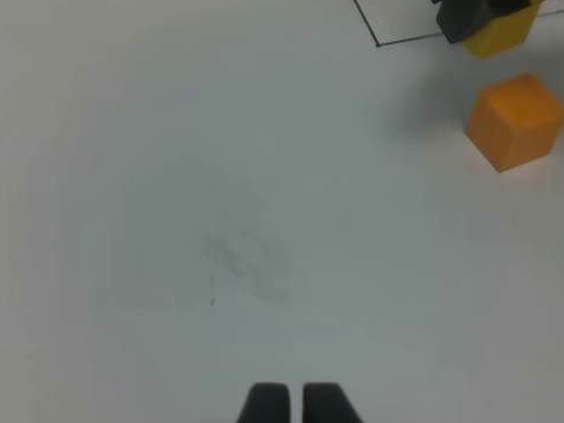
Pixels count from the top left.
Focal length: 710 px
Q: Between the spot at (x=63, y=366) and the spot at (x=467, y=207), what's closest to the camera?
A: the spot at (x=63, y=366)
Q: farther from camera: the spot at (x=36, y=415) than the spot at (x=151, y=118)? Return a boolean.
A: false
Q: What's the 3D distance the spot at (x=63, y=366) to the spot at (x=151, y=118)?
A: 0.169 metres
Q: Let me know the depth of the spot at (x=277, y=339).
A: 0.356 metres
Q: How big is the depth gap between the spot at (x=309, y=137) and the spot at (x=11, y=332)?
A: 0.076 metres
Q: What is the Euclidean distance between the spot at (x=36, y=415) and the spot at (x=309, y=137)?
A: 0.219 metres
